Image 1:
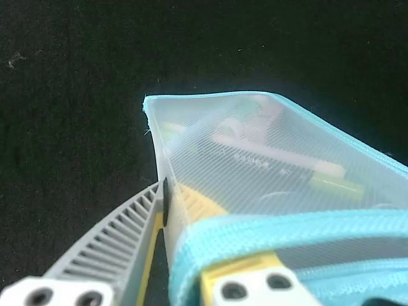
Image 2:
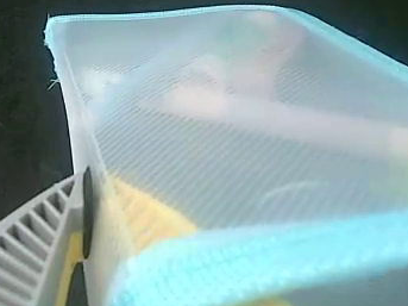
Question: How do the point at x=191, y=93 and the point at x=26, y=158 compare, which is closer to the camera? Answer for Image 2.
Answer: the point at x=191, y=93

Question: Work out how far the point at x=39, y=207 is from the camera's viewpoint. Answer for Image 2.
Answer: roughly 12.2 centimeters

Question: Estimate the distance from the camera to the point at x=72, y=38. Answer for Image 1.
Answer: roughly 32.7 centimeters

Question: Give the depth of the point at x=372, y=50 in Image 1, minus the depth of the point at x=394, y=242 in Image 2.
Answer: 20.7 centimeters

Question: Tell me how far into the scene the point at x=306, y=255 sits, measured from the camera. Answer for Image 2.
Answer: roughly 10.0 centimeters

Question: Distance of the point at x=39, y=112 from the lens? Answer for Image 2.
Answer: roughly 29.0 centimeters

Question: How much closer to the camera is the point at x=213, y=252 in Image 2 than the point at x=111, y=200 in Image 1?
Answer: 19.4 centimeters

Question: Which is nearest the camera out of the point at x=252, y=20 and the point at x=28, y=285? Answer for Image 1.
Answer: the point at x=28, y=285

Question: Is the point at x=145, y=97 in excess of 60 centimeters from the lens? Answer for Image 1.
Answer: no

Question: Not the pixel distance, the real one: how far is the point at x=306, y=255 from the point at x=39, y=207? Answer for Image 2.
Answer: roughly 6.0 centimeters

